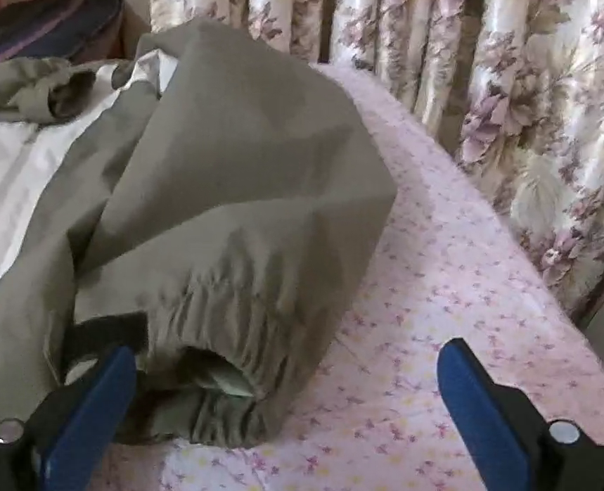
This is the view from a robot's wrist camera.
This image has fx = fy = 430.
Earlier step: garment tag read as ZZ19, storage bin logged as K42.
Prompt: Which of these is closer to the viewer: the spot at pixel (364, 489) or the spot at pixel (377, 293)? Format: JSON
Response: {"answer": "spot at pixel (364, 489)"}

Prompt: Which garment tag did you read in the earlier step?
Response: The garment tag read in the earlier step was ZZ19.

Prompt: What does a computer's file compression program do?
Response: Makes files take up less space

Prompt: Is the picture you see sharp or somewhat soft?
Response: The picture is somewhat soft, with fine detail a little smeared.

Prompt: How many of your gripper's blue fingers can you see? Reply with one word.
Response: Two

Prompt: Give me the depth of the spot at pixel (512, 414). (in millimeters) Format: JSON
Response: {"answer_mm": 78}

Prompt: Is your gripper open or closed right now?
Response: Your gripper is open, with its two fingers wide apart.

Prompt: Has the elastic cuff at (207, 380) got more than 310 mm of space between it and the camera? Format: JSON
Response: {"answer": false}

